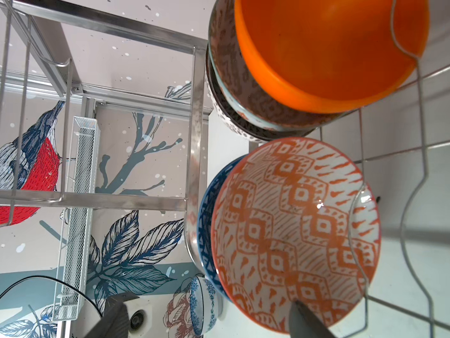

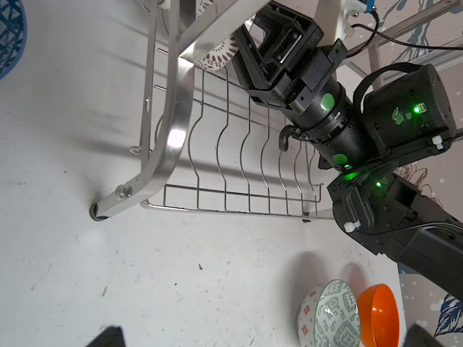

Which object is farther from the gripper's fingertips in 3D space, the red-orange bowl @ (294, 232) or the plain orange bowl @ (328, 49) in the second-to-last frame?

The plain orange bowl.

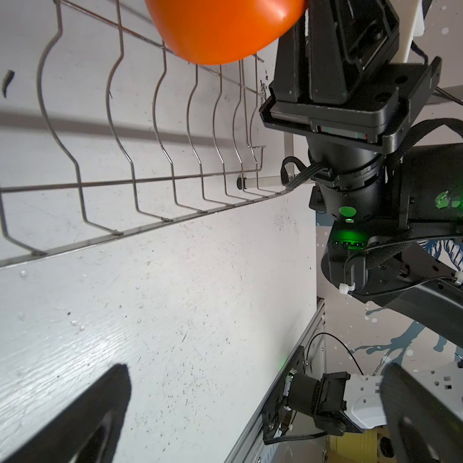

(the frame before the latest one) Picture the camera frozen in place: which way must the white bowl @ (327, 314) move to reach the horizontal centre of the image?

Left.

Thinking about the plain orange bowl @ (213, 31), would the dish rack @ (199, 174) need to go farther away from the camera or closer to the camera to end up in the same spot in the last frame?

Closer.

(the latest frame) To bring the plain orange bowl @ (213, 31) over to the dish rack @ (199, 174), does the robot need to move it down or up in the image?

Down.

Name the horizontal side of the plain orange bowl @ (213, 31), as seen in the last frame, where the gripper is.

Right.

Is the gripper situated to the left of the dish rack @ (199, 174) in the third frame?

No.

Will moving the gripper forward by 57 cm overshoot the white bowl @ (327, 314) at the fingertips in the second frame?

Yes.

